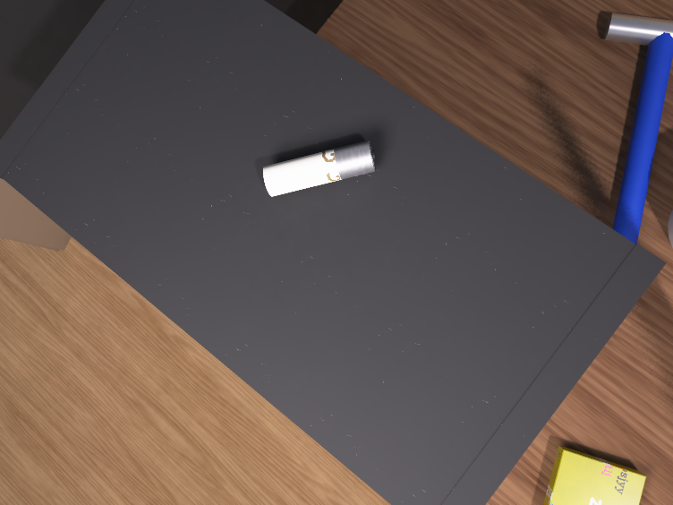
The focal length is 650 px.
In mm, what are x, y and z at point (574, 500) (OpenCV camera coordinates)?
(223, 233, 618)

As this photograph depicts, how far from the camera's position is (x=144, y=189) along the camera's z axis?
32.1cm

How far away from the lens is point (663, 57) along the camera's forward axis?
662 mm

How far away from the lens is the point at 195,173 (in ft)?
1.041

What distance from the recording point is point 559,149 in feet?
2.270

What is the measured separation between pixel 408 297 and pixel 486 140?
1.499 feet

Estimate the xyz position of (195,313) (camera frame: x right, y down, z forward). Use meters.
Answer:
(-0.067, 0.029, 0.308)

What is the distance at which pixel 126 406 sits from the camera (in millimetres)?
1704

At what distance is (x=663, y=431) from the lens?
639 millimetres

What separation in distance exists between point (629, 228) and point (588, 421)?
0.194 metres

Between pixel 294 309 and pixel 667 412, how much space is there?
49.9 cm

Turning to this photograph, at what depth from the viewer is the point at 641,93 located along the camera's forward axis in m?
0.668

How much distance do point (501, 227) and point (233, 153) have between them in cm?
13.1

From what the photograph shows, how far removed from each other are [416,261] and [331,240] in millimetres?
40

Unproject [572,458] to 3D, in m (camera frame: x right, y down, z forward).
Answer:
(0.224, 0.196, 0.623)

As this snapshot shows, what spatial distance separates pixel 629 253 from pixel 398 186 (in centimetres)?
10.3

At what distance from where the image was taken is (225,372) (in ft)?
5.484

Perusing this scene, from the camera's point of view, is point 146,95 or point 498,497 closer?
point 146,95

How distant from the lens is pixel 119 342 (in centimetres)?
173.2
